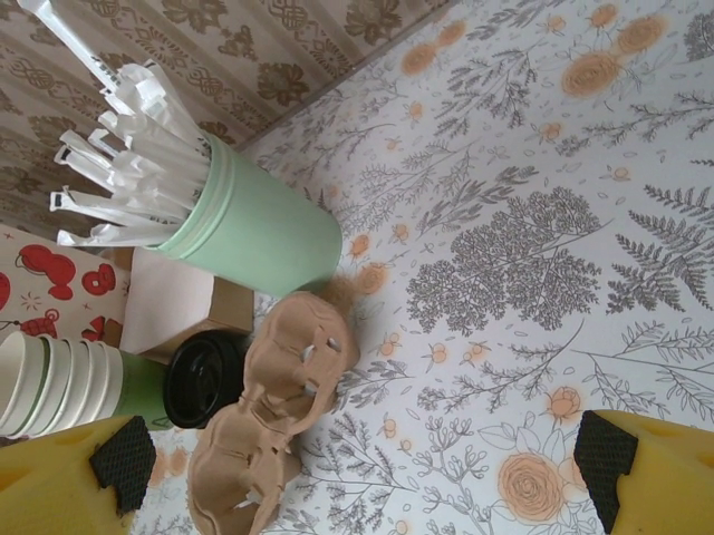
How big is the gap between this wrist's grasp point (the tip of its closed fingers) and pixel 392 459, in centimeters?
26.1

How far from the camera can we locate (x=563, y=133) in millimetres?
335

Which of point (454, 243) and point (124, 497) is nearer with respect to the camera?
point (124, 497)

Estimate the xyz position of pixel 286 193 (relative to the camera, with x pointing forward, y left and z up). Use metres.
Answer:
(0.387, 0.066, 0.066)

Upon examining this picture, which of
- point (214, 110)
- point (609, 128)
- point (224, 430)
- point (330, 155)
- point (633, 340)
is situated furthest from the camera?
point (214, 110)

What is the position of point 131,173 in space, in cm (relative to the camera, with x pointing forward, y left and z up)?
(25.8, 13.7, 5.6)

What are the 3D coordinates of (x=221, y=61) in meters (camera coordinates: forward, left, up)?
(0.521, 0.167, 0.248)

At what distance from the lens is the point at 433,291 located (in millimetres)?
356

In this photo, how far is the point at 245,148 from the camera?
2.047ft

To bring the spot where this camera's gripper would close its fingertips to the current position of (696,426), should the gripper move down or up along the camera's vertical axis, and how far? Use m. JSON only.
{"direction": "down", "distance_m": 0.051}

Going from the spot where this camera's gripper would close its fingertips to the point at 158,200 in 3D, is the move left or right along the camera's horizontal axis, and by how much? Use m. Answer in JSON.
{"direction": "left", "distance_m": 0.132}

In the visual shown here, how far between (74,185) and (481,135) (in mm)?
630

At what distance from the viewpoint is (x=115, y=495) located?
0.263 ft

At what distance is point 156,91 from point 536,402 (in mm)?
316

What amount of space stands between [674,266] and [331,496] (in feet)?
0.97

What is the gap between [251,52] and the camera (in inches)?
20.35

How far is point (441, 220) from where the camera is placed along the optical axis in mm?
374

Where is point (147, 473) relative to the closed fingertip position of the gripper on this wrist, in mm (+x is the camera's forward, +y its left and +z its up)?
(-1, 47, -8)

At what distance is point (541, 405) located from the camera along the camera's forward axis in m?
0.28

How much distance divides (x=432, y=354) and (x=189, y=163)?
226mm

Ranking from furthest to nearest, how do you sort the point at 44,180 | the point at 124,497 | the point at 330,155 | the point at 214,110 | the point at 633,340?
the point at 44,180 > the point at 214,110 > the point at 330,155 > the point at 633,340 > the point at 124,497

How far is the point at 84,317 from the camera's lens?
52.7 centimetres

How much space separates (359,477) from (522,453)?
0.13 meters

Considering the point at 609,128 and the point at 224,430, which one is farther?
the point at 224,430

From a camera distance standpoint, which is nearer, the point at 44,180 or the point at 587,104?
the point at 587,104

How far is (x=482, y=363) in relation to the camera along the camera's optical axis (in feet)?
1.03

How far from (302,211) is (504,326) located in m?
0.20
